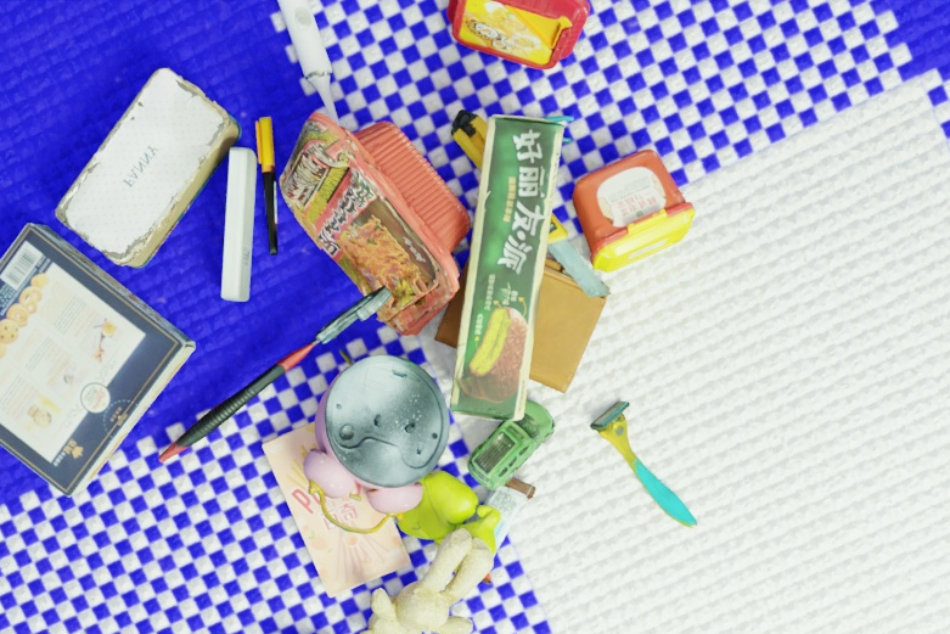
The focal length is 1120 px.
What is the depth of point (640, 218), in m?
0.934
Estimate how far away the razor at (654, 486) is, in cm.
101.7
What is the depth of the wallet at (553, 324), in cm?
100.9
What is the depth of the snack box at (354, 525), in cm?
103.4
